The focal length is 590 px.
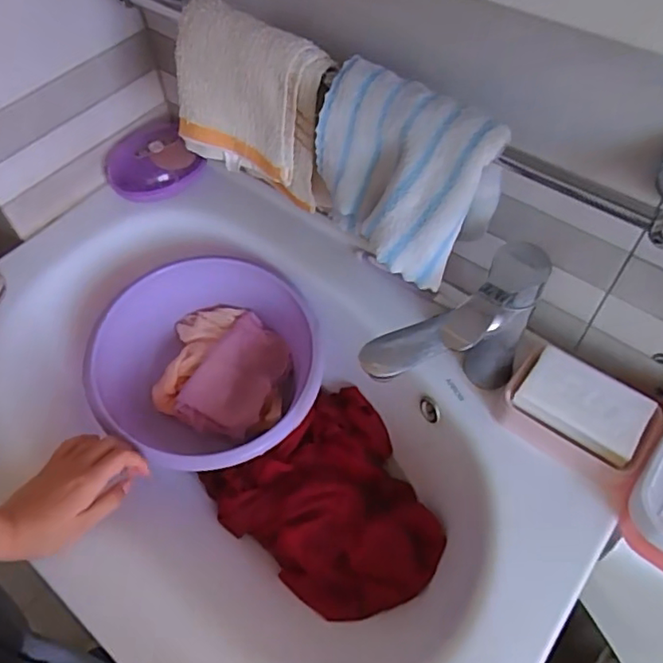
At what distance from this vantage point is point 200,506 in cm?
64.8

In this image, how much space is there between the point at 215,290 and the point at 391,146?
1.162 ft

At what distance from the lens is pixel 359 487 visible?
2.089ft

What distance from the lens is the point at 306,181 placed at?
1.821 feet

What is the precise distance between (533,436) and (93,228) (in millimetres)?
567

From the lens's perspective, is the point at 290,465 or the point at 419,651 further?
the point at 290,465

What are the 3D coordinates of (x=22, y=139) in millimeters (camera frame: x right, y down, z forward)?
(-344, -214, 640)

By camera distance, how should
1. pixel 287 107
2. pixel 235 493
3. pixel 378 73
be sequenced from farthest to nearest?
pixel 235 493 → pixel 287 107 → pixel 378 73

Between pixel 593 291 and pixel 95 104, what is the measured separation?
59.8 cm

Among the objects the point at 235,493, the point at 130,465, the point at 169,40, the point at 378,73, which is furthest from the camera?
the point at 169,40

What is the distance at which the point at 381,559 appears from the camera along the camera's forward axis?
58.1cm

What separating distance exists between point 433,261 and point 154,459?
1.117 feet

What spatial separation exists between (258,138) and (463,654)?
1.539 ft

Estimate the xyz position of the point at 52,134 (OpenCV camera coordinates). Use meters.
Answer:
(-0.324, -0.229, 0.668)

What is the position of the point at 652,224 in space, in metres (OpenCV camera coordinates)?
(0.204, -0.068, 0.374)

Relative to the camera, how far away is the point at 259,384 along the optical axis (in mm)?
689

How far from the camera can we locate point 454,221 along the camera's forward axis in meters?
0.434

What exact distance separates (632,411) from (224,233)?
1.602 ft

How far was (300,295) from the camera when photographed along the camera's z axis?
693 millimetres

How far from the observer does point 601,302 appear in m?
0.539

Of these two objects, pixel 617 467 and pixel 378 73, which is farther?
pixel 617 467

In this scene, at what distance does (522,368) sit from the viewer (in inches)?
22.09

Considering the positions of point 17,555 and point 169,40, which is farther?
point 169,40
